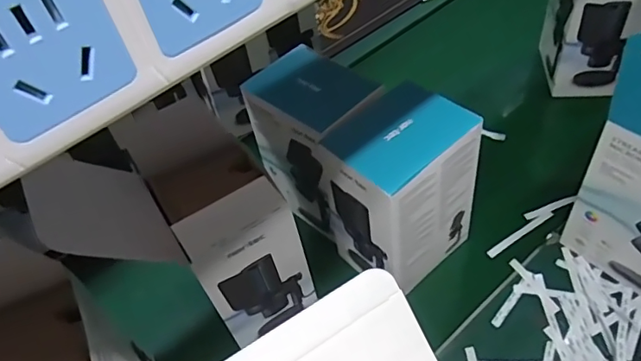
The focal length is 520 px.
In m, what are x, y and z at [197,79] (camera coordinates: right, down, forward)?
(-0.204, -0.168, 0.854)

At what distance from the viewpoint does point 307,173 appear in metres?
0.68

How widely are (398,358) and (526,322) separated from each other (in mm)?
355

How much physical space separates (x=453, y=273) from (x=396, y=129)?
1.075 ft

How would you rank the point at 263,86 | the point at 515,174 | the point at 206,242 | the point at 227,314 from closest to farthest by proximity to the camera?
the point at 206,242
the point at 227,314
the point at 263,86
the point at 515,174

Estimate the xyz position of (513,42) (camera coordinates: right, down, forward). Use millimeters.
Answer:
(433, -309, 1158)

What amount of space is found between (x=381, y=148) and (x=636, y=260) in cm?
33.9

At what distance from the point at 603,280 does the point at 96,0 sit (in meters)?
0.70

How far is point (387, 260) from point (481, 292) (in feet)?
0.77

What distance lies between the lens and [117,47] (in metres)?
0.13

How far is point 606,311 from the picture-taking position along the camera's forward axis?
63.4 centimetres

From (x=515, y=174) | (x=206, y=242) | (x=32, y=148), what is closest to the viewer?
(x=32, y=148)

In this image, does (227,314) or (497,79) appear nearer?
(227,314)

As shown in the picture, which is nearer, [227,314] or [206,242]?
[206,242]

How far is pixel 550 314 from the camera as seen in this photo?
0.64m

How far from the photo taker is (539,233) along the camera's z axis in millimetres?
738

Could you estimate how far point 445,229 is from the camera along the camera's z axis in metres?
0.66

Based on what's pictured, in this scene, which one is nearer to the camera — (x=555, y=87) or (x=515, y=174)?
(x=555, y=87)

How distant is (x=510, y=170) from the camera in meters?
1.00

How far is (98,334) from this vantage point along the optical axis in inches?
19.60

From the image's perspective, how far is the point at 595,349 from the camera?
0.60 metres

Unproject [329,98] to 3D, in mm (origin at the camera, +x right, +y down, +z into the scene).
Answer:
(11, -100, 630)

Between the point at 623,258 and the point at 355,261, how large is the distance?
0.33 m
